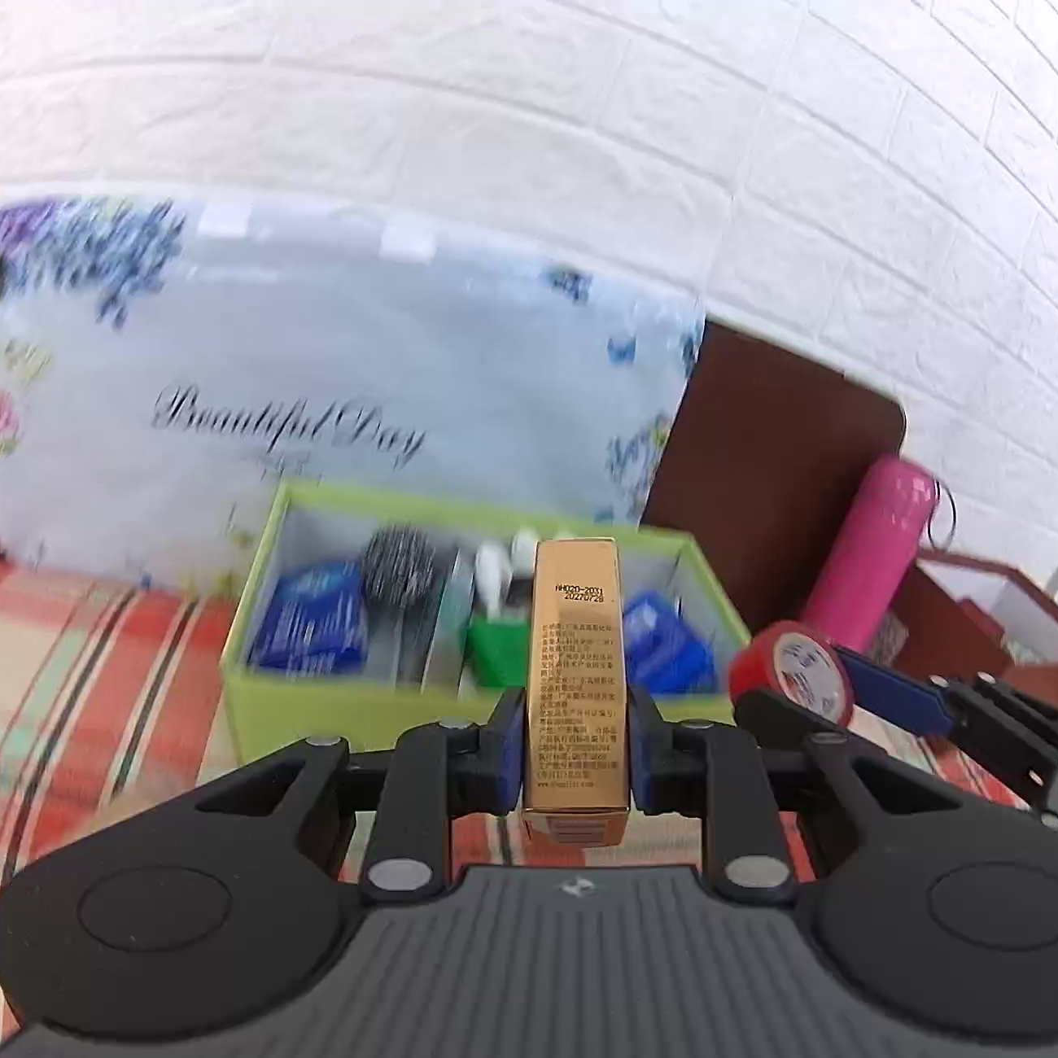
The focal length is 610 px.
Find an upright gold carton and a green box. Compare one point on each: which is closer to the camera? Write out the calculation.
Upright gold carton: at (576, 675), depth ≈ 13.6 cm
Green box: at (339, 709), depth ≈ 24.0 cm
Compare the depths: 13.6 < 24.0
Answer: upright gold carton
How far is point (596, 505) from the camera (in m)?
0.410
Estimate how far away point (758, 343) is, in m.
0.376
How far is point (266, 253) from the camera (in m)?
0.271
